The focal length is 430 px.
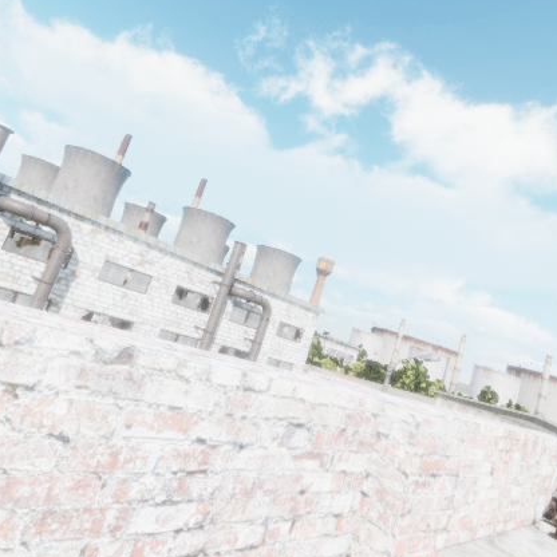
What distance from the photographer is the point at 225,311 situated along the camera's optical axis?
2689cm

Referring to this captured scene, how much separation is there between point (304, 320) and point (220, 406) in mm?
31028

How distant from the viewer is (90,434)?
1.20 m

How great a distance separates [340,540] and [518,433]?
8.18ft

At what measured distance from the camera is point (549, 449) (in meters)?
4.77

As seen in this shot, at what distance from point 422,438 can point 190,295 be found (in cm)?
7366

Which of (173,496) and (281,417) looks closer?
(173,496)

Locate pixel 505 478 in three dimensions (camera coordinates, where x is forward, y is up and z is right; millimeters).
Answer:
(3847, -1571, 1807)

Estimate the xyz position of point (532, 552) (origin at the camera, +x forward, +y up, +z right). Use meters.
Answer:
(3.73, -2.04, 1.91)

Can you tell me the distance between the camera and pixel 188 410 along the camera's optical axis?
1.43 metres

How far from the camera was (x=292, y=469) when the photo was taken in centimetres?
186

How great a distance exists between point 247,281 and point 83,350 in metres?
26.3

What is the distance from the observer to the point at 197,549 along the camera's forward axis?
1555 mm

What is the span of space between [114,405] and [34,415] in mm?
211

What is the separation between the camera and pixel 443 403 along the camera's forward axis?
43.3 metres

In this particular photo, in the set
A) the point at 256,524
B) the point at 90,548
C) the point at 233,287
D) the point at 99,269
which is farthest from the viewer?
the point at 233,287

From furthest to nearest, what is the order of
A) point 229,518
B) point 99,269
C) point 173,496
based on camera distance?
point 99,269 > point 229,518 > point 173,496

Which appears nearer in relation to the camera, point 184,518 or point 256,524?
point 184,518

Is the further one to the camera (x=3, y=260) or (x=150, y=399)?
(x=3, y=260)

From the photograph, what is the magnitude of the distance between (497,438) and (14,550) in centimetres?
343

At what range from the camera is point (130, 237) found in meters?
21.5

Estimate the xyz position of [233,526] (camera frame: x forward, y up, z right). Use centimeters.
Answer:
(166, -87, -17)

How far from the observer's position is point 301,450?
6.17ft
